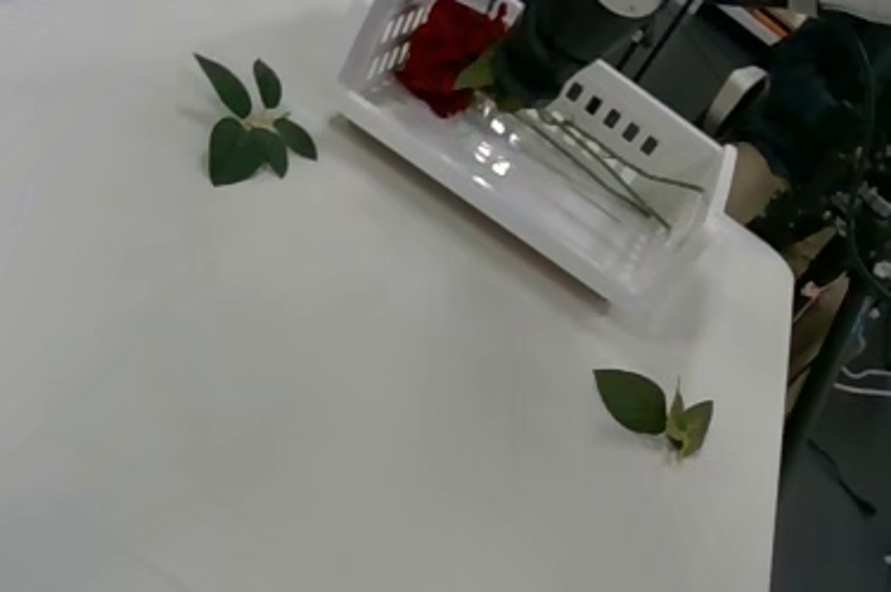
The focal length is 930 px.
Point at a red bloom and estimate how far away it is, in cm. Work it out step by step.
Location: (434, 60)
Opposite edges: (425, 100), (472, 10)
Size in the image = sqrt((472 - 425)**2 + (100 - 10)**2) = 102 px
Physical size ~ 10.1 cm
Distance from the camera = focal length * physical size / size in the image = 930 * 10.1 / 102 = 92.1 cm
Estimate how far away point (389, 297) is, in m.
0.696
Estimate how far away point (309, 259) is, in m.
0.677
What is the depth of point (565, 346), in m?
0.777
